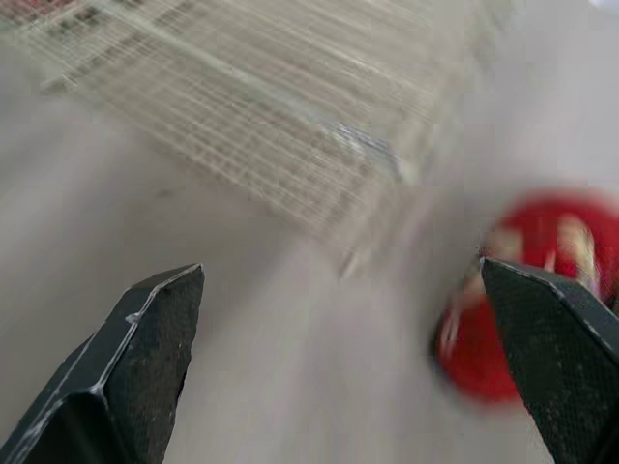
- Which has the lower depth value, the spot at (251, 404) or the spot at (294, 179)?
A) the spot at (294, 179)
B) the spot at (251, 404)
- B
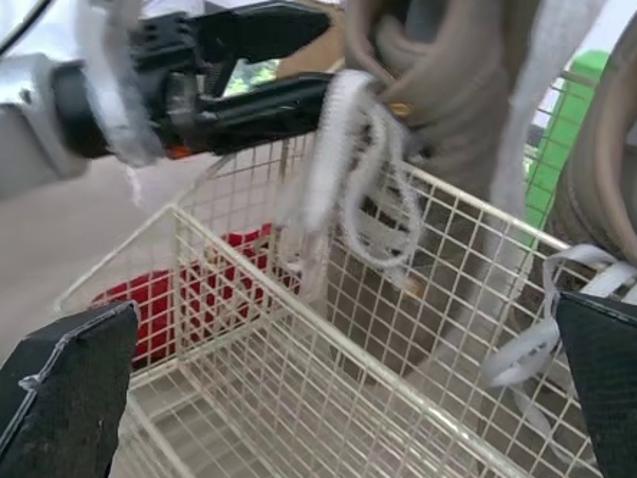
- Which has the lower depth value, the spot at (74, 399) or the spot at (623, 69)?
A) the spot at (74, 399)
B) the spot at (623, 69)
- A
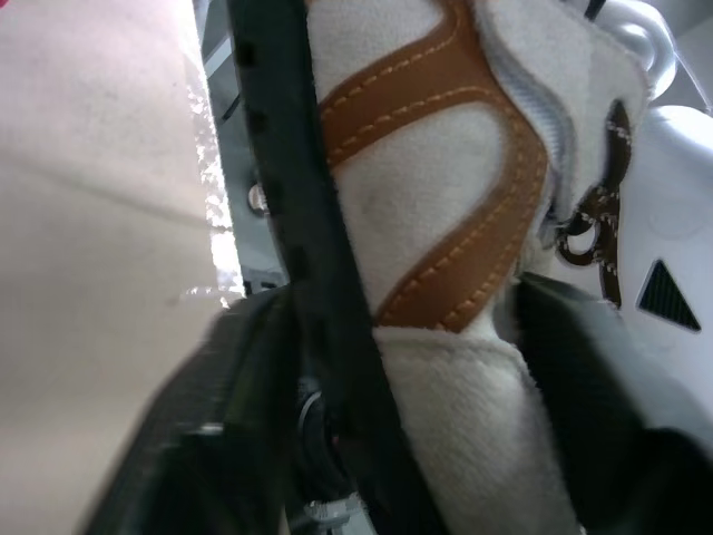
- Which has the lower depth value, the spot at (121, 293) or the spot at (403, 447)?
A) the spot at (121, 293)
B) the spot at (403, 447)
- B
